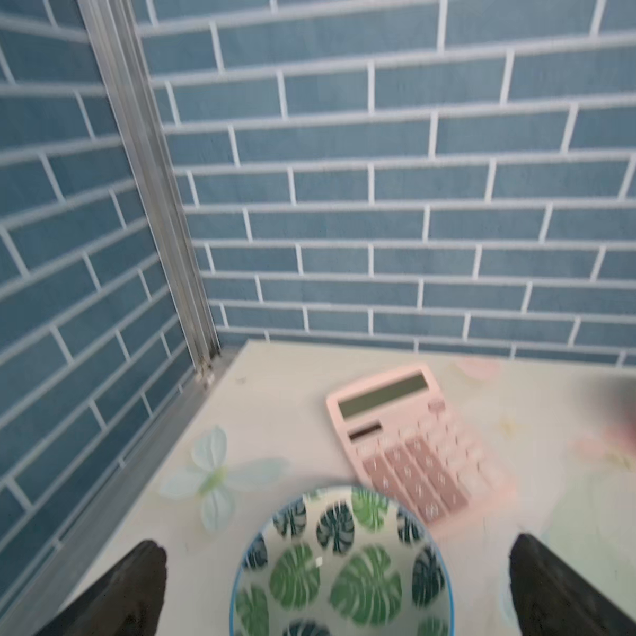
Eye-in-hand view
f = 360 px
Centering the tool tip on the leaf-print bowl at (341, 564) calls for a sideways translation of 0.4 cm to the right.
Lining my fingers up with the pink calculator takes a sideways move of 7.2 cm to the right.
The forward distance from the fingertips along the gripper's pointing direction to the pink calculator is 17.1 cm.
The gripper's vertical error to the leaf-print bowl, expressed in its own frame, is 15.6 cm down.
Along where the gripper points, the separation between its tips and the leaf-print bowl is 9.5 cm.
